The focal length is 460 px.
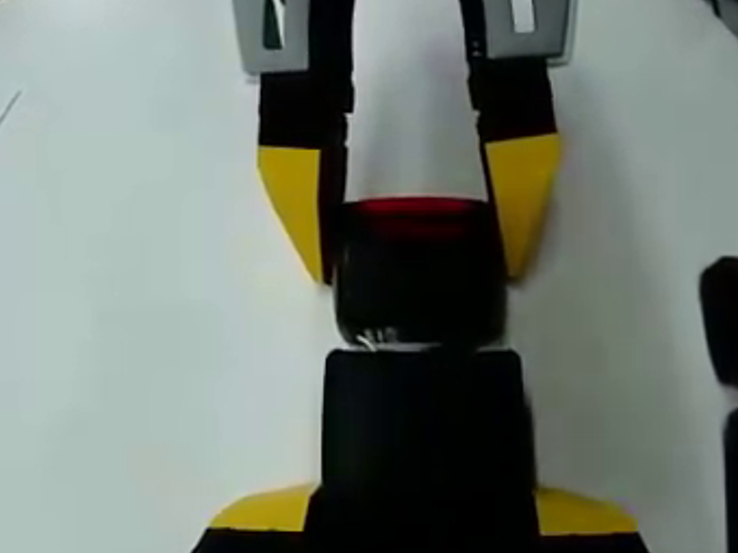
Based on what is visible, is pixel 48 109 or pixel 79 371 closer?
pixel 79 371

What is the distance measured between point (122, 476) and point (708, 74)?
0.358 metres

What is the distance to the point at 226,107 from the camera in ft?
0.710

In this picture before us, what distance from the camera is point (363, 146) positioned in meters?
0.192

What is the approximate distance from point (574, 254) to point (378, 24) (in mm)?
177

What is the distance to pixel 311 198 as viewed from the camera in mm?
136

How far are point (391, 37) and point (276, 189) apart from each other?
0.147 m

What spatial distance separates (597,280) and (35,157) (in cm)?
31.1

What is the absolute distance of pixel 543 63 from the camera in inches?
4.25

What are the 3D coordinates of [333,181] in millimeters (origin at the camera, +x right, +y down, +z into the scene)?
(-11, -29, 139)

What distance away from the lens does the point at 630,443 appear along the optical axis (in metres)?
0.122

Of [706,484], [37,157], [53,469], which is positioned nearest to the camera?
[706,484]

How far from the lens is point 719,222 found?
156mm

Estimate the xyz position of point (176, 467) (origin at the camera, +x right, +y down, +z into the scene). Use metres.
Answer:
(-0.065, 0.063, 0.135)

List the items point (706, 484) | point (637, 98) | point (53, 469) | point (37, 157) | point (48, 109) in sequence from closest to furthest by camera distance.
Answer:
point (706, 484) → point (53, 469) → point (637, 98) → point (37, 157) → point (48, 109)

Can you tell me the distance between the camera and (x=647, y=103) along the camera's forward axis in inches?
7.59

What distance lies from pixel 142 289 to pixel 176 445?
65 mm

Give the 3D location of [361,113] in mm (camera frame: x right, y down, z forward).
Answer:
(-4, -74, 202)

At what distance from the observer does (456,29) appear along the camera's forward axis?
232 millimetres

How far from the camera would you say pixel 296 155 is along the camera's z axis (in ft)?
0.427

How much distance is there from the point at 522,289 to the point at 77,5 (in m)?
0.506

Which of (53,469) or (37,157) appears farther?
(37,157)

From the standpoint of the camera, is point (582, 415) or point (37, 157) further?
point (37, 157)
